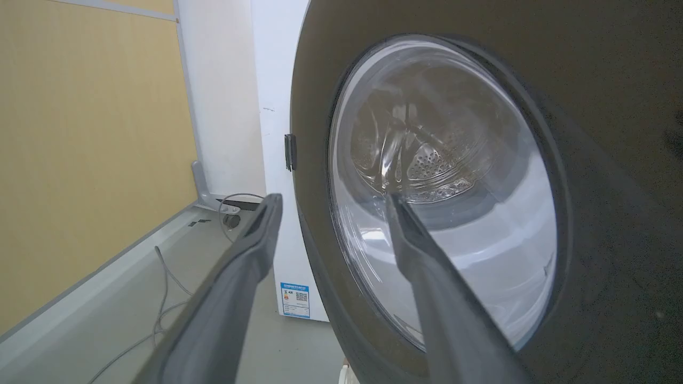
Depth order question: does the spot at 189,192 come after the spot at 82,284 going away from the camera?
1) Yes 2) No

1

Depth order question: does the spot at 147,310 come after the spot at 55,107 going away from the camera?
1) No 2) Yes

2

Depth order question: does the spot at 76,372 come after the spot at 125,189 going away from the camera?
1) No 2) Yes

1

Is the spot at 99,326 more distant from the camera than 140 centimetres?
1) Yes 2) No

2

